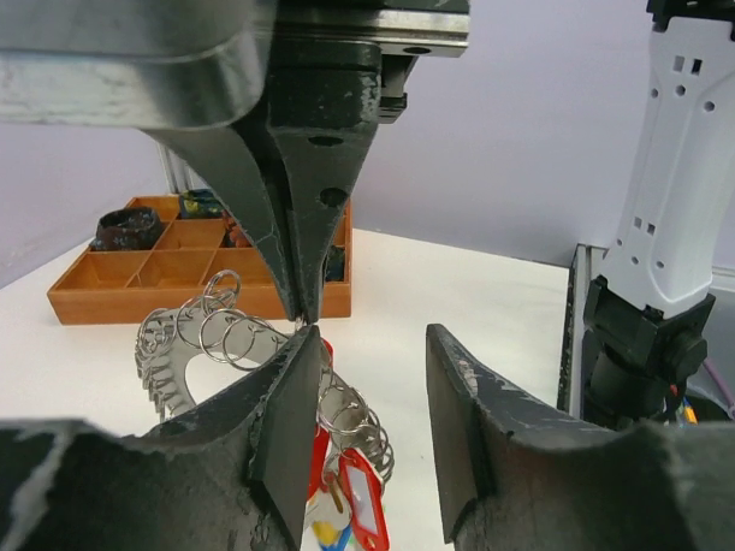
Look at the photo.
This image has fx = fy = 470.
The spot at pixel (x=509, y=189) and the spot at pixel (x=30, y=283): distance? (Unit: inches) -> ~26.9 inches.
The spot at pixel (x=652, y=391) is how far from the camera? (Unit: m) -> ~0.394 meters.
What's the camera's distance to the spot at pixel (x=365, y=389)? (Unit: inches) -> ~18.7 inches.
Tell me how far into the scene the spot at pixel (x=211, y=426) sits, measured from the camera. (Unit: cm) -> ~7.5 centimeters.
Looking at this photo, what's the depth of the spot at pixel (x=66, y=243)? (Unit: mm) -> ~729 millimeters.
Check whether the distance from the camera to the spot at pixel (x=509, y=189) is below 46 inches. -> Yes.
